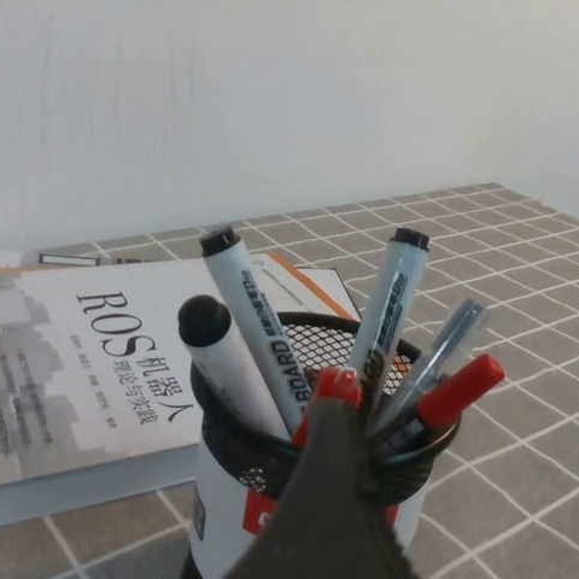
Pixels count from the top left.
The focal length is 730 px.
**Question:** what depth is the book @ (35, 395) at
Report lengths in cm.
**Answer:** 34.3 centimetres

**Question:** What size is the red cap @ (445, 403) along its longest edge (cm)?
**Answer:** 2.8 centimetres

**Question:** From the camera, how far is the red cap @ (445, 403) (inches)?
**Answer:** 8.2 inches

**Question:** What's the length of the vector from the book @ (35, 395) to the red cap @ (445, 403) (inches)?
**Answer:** 8.1 inches

